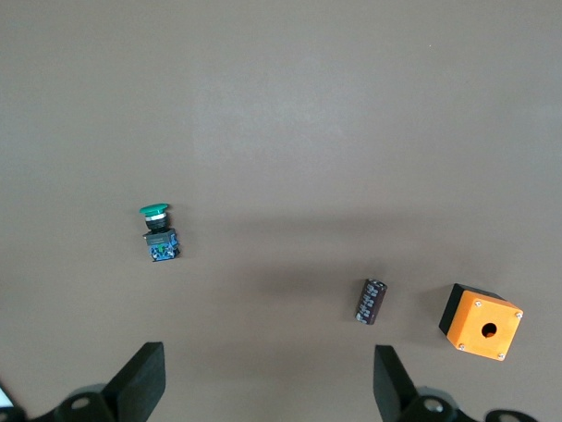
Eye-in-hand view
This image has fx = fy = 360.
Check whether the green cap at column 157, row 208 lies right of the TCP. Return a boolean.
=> false
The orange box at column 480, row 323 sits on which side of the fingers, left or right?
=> I'm going with right.
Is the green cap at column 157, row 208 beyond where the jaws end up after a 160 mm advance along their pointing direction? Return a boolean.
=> true
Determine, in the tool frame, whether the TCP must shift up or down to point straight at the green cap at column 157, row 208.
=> To aim directly at the green cap at column 157, row 208, the end effector must shift, in its own frame, up.
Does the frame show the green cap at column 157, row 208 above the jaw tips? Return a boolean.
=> True.
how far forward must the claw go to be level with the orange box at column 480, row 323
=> It's 12.2 in.
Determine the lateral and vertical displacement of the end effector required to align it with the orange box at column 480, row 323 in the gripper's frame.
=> The gripper should go 10.5 in right and 4.5 in down.
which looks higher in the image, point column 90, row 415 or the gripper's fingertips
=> The gripper's fingertips are higher in the image.
